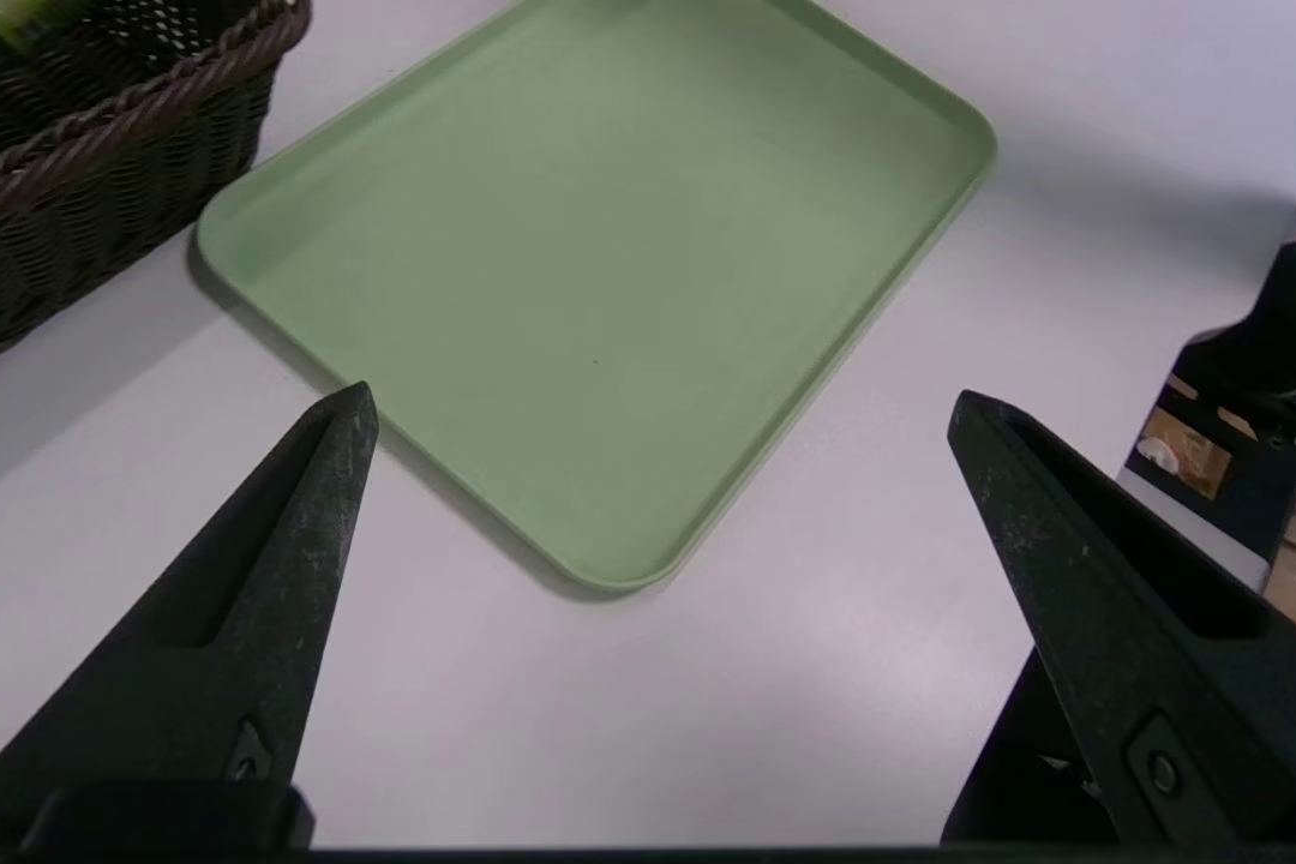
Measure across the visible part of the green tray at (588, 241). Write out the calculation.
True span ≈ 27.1 cm
Edges: (429, 59), (820, 382)
Span in the image = √((820 − 429)² + (382 − 59)²) = 507 px
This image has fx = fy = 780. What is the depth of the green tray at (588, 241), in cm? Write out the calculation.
Distance = focal length × true span / span in the image = 780 × 27.1 / 507 = 41.7 cm
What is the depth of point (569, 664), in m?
0.301
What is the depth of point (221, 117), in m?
0.305
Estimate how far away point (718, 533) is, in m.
0.334
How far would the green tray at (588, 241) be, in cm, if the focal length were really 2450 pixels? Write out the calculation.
Distance = focal length × true span / span in the image = 2450 × 27.1 / 507 = 131.0 cm
